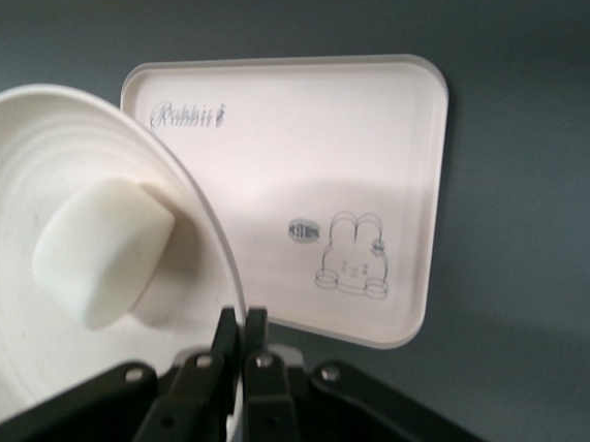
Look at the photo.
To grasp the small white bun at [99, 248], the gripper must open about 5.2 centimetres.
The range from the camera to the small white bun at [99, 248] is 14.6 centimetres.
